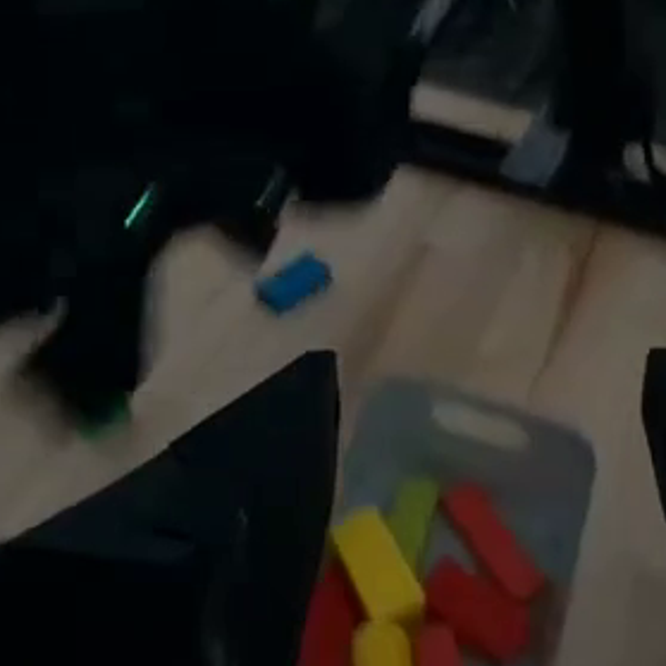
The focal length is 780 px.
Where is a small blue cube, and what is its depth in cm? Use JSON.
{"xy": [301, 280], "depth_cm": 61.9}
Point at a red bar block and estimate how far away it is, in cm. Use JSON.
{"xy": [492, 543], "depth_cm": 43.9}
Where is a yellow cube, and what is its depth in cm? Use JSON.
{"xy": [385, 583], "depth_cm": 39.5}
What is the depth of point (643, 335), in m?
0.627
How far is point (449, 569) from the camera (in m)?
0.423
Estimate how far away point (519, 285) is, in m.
0.663
